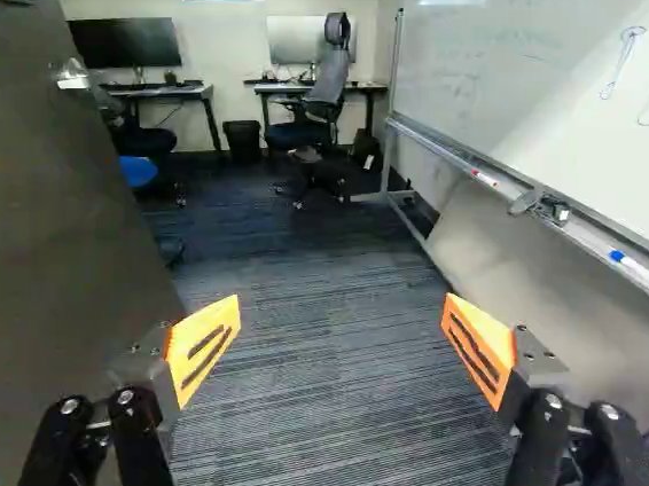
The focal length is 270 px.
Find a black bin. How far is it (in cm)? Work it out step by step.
Location: (242, 139)
Opposite edges: (228, 143), (258, 142)
Size in pixels = sqrt((258 - 228)^2 + (143 - 142)^2) = 30 px
True size ≈ 30.9 cm
Distance from the camera = focal length * true size / size in pixels = 270 * 30.9 / 30 = 278.1 cm
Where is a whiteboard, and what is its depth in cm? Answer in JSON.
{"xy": [554, 80], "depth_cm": 74.3}
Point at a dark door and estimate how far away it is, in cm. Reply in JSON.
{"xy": [44, 228], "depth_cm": 51.6}
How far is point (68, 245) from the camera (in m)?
0.577
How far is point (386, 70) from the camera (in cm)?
261.9
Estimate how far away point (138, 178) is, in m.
1.273
